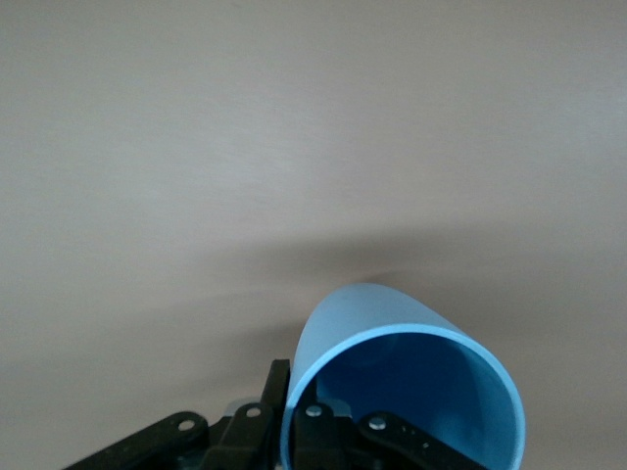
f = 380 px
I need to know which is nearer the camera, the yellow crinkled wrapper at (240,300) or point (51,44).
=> not visible
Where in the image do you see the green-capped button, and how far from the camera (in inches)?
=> no green-capped button in this image
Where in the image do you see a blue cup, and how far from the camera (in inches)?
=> (391,329), 4.9 in
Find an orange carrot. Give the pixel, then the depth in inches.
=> not in view
